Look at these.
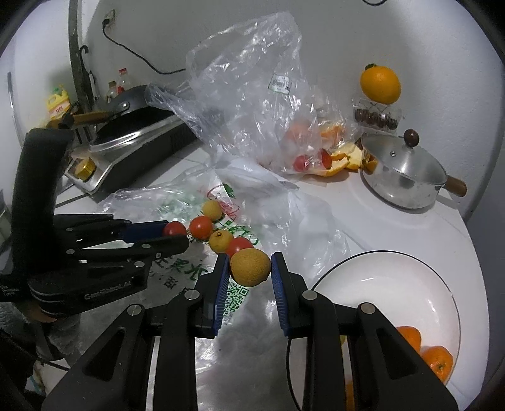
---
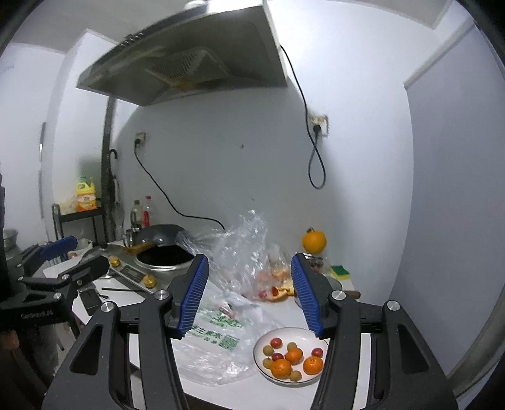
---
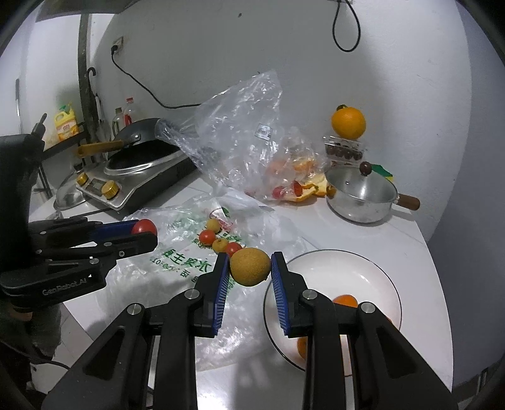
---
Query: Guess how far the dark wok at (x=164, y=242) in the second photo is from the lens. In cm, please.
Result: roughly 72.6 cm
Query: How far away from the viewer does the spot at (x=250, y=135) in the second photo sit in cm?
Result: roughly 84.3 cm
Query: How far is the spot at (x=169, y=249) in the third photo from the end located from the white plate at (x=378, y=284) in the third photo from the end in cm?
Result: roughly 19.6 cm
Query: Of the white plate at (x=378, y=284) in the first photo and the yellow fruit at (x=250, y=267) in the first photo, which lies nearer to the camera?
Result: the yellow fruit
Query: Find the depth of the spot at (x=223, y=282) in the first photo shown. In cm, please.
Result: roughly 9.4 cm
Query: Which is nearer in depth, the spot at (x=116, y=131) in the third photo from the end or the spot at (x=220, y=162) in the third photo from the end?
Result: the spot at (x=220, y=162) in the third photo from the end
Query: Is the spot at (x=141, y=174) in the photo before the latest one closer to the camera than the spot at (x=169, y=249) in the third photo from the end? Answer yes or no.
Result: no
